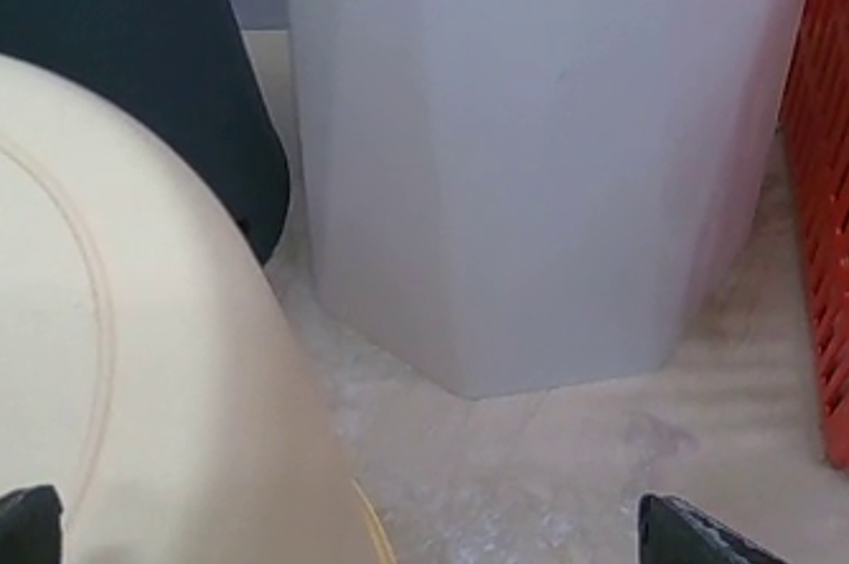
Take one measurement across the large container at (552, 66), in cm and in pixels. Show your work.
True size ≈ 16.5 cm
Edges: (296, 66), (784, 66)
Size in pixels = 784 - 296 = 488 px
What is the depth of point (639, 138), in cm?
31.5
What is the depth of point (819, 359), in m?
0.422
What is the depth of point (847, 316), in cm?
37.7
